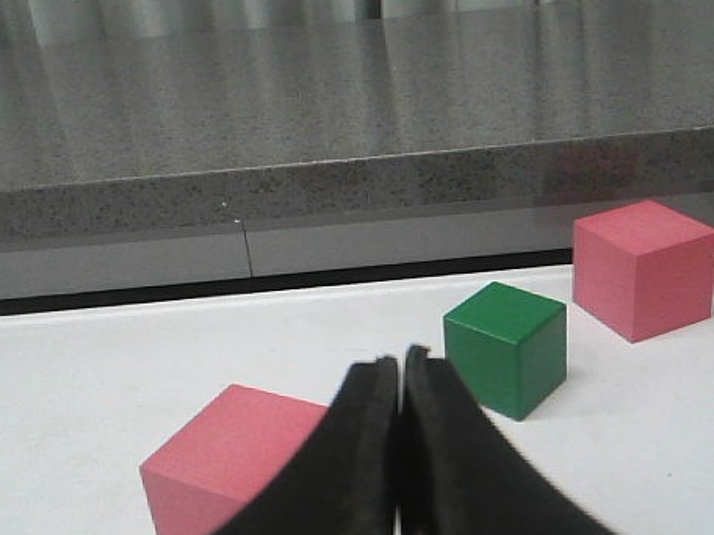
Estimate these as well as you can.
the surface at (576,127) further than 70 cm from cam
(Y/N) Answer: N
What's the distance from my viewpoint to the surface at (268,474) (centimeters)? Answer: 29.9 cm
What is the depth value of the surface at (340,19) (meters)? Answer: 1.044 m
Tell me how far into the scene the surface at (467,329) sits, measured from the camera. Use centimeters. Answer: 39.9 cm
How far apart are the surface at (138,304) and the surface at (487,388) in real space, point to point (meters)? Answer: 0.274 m
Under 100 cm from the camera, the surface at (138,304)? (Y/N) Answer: Y
